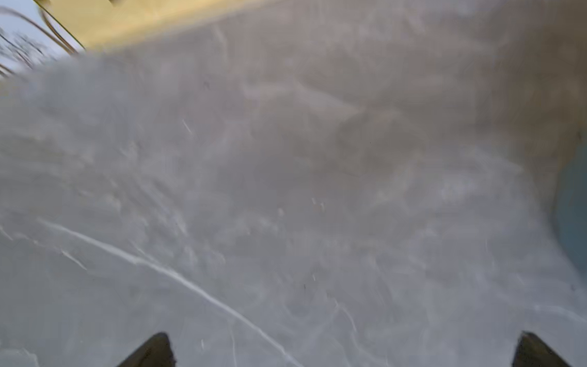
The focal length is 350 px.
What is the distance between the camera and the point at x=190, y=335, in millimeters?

Its depth is about 283 mm.

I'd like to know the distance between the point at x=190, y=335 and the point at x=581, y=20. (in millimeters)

Roughly 411 mm in a straight line.

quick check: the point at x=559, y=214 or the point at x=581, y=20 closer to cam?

The point at x=559, y=214.

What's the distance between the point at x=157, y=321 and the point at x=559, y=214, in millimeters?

305 mm

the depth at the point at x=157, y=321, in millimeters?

It's roughly 294 mm from the lens.

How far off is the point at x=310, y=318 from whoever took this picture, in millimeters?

The point at x=310, y=318 sits about 261 mm away.

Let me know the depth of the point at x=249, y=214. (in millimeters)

That's 297 mm.

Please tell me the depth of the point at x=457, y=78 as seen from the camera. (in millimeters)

Close to 282 mm.

